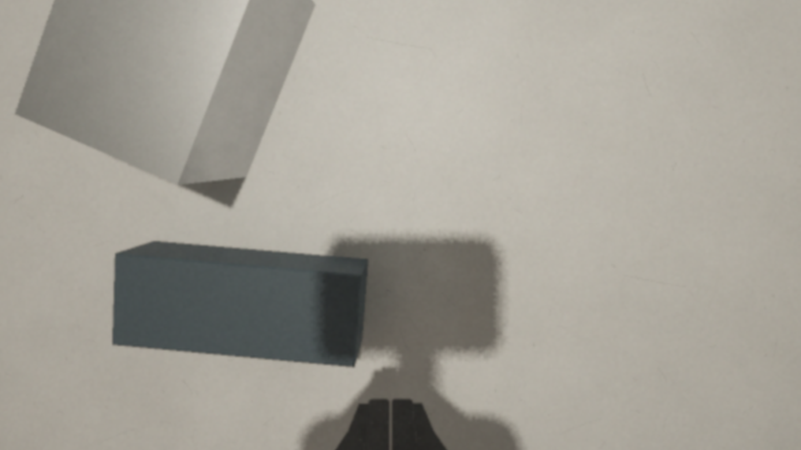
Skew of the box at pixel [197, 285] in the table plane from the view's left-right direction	5 deg
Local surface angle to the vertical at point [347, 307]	90 deg
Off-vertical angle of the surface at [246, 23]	1 deg
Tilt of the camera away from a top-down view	8 deg
